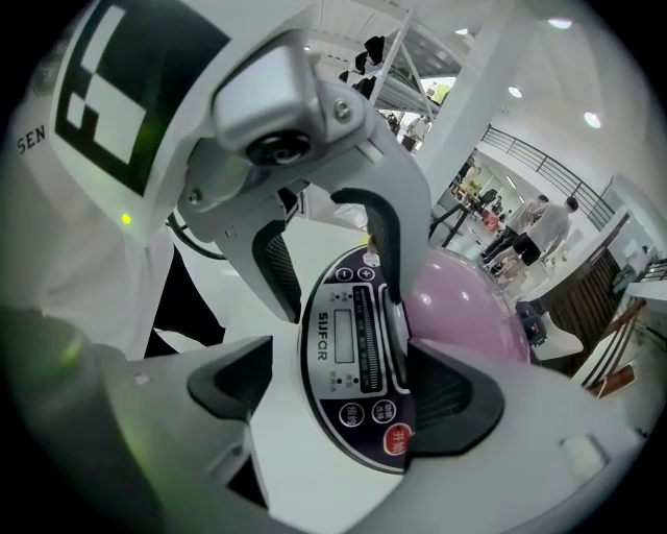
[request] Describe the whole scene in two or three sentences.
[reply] Robotic grippers are positioned around a rounded pink appliance with a dark control panel on a white surface. A person in white clothing stands close by on the left. Behind them is a bright, white-walled indoor space with railings, stairs and a few people in the distance.
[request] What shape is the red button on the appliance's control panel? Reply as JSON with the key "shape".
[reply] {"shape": "round"}
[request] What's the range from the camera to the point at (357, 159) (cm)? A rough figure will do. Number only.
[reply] 7
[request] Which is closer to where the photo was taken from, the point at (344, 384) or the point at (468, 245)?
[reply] point at (344, 384)
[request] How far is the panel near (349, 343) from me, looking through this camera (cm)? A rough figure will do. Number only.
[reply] 10
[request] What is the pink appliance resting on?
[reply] A white tabletop
